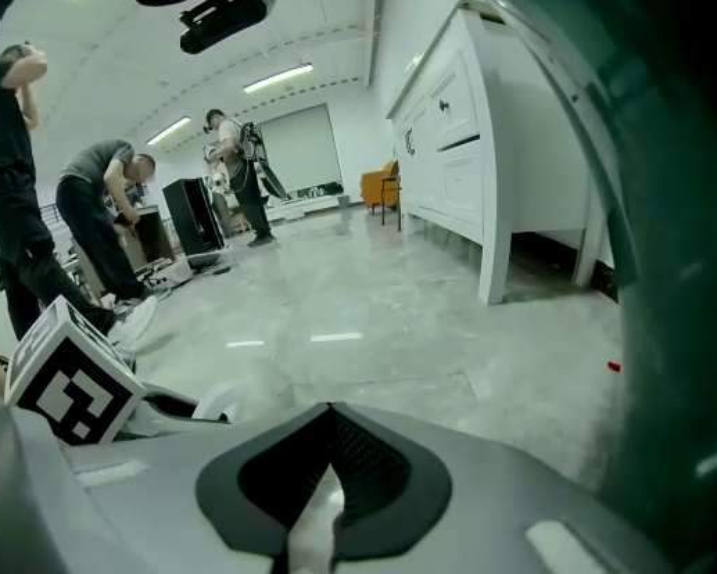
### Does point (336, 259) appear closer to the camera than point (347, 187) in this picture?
yep

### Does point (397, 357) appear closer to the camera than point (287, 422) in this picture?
nope

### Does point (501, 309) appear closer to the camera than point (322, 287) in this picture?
yep

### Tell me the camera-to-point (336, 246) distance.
Point (336, 246) is at a depth of 53.9 inches.

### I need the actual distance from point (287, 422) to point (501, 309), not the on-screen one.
Going straight from point (287, 422) to point (501, 309) covers 23.5 inches.

